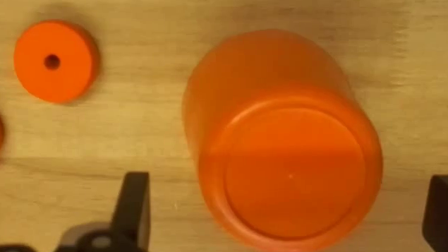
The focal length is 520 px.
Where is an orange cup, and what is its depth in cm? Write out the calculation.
Position in the image: (283, 140)
Edge pixels: (200, 184), (354, 100)
Apparent span = √((354 − 200)² + (184 − 100)²) = 175 px
Physical span ≈ 5.3 cm
Distance = focal length × physical span ÷ apparent span = 520 × 5.3 ÷ 175 = 15.7 cm
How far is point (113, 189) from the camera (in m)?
0.253
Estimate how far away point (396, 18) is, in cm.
22.6
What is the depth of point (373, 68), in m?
0.232
